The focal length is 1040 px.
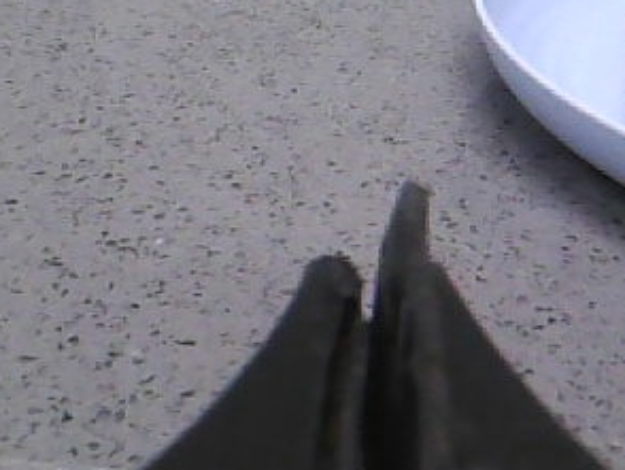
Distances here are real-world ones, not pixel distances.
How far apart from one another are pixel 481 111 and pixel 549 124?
0.144 ft

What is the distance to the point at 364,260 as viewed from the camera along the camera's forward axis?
0.250 metres

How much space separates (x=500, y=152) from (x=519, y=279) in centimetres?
6.0

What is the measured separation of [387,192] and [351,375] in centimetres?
17.4

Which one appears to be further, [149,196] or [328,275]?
[149,196]

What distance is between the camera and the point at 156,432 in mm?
201

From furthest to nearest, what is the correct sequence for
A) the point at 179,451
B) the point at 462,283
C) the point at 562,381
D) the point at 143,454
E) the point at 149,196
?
the point at 149,196
the point at 462,283
the point at 562,381
the point at 143,454
the point at 179,451

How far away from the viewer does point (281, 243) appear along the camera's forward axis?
0.830 ft

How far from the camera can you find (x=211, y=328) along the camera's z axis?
22.6 centimetres

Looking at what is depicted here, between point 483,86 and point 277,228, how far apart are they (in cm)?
10.7

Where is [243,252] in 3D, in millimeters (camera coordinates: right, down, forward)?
(-16, 4, 249)

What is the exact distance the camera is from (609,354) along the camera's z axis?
227 millimetres

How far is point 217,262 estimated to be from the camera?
0.804 ft

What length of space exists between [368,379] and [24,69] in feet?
0.764

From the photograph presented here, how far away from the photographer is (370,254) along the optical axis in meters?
0.251

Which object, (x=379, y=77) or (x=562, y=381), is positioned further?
(x=379, y=77)

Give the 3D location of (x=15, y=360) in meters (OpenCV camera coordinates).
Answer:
(-0.058, 0.024, 0.215)

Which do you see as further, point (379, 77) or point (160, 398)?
point (379, 77)

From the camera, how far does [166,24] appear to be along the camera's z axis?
13.88 inches

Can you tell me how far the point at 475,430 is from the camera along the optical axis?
0.081m

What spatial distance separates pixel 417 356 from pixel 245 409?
1.7 cm

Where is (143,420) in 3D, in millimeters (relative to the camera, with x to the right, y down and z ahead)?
(-31, 34, 204)

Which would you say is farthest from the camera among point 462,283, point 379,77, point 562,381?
point 379,77
